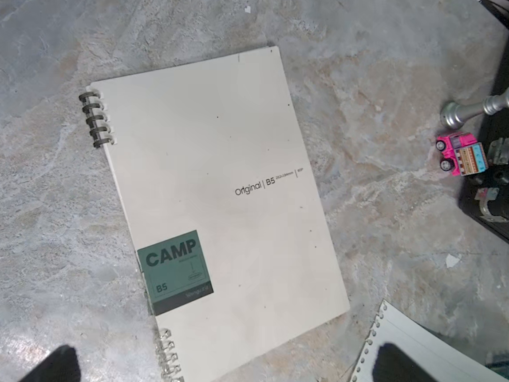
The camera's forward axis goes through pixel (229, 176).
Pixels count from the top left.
[request] How far is the pink toy car from the fingertips along the camera's axes (x right, y forward, z up)? Express x, y, z in centimeters as the signed offset from the fingertips to it.
[reply] (26.3, 23.9, 9.0)
[request] what's the x/y/z offset of the beige notebook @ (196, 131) from the fingertips in centimeters? camera axes: x right, y forward, z up
[reply] (-2.8, 19.2, 9.9)
